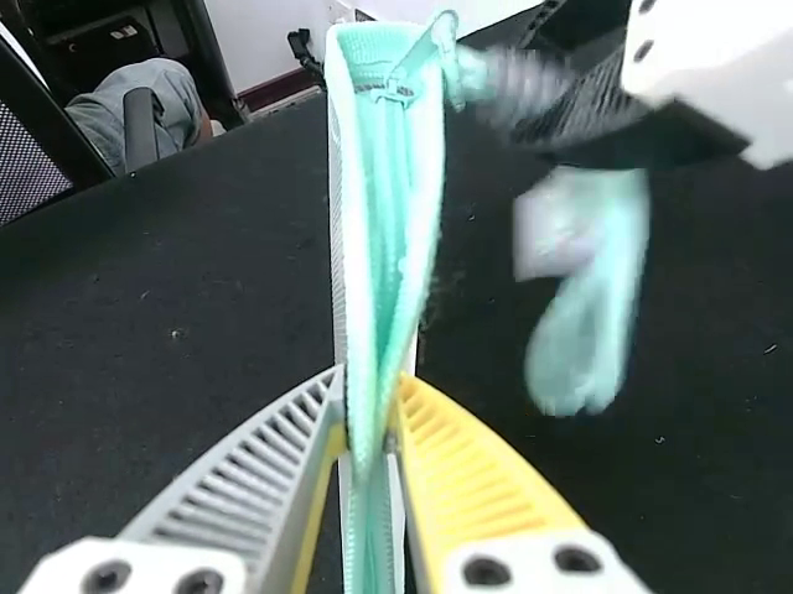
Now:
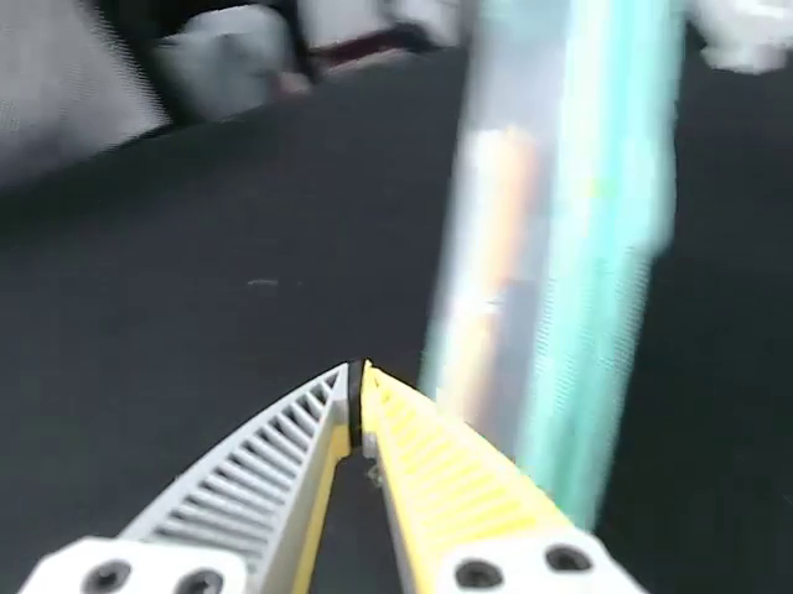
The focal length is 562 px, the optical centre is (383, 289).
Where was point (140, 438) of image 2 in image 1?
[52, 509]
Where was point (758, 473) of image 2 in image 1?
[656, 420]
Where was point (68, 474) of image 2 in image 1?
out of view
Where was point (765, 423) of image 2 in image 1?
[655, 372]
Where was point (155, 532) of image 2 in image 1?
on the gripper
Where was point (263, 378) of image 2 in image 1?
[174, 421]
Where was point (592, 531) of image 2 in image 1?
hidden
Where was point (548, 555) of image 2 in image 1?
on the gripper
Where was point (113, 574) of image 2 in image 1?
on the gripper
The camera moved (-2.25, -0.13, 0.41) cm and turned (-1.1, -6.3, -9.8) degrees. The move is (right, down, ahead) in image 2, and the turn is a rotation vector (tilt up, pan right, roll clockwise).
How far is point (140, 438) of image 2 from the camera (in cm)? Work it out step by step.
Match in image 1: (52, 509)
Lens distortion: small
Corrected for the turn = (52, 509) rotated by (1.1, 6.3, 9.8) degrees = (103, 434)
Shift in x = 103 - 140 = -37 px
Pixels from centre = 103 - 383 = -280 px
Depth = (focal length * move right - pixels from centre * move ahead) / shift = (562 * (-2.25) - (-280) * 0.41) / (-37) = (-1264.5 - (-114.8)) / (-37) = -1149.7 / (-37) = 31.1 cm
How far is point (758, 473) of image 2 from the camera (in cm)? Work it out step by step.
Match in image 1: (656, 420)
Lens distortion: small
Corrected for the turn = (656, 420) rotated by (1.1, 6.3, 9.8) degrees = (707, 469)
Shift in x = 707 - 758 = -51 px
Pixels from centre = 707 - 383 = 324 px
Depth = (focal length * move right - pixels from centre * move ahead) / shift = (562 * (-2.25) - 324 * 0.41) / (-51) = (-1264.5 - 132.84) / (-51) = -1397.34 / (-51) = 27.4 cm
